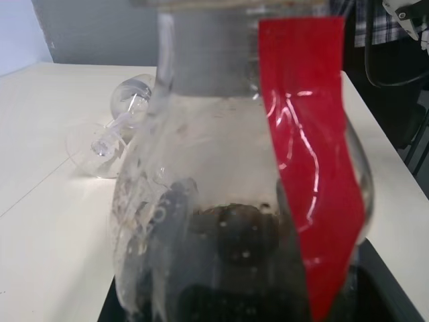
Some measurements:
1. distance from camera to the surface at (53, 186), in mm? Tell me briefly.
The camera sees the surface at (53, 186) at a depth of 291 millimetres.
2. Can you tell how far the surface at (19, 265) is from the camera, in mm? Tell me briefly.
From the viewpoint of this photo, the surface at (19, 265) is 210 millimetres away.
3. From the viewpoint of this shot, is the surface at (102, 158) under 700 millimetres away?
yep
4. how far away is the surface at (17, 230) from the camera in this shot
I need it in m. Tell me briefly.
The camera is separated from the surface at (17, 230) by 0.240 metres.
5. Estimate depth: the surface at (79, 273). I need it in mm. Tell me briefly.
The surface at (79, 273) is at a depth of 203 millimetres.
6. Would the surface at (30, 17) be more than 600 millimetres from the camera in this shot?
yep
